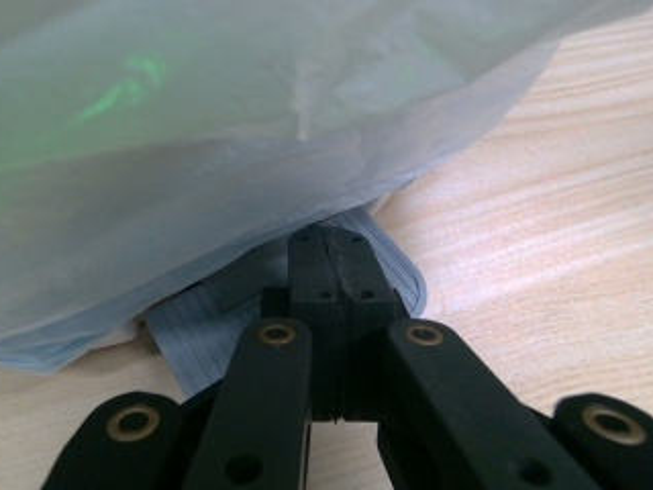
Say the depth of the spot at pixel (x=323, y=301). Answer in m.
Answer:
approx. 0.076 m
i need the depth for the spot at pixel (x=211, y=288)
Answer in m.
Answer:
approx. 0.097 m
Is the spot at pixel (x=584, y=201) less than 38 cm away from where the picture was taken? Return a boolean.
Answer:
true
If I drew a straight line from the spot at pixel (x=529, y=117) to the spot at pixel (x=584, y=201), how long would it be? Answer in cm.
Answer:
approx. 4.7 cm
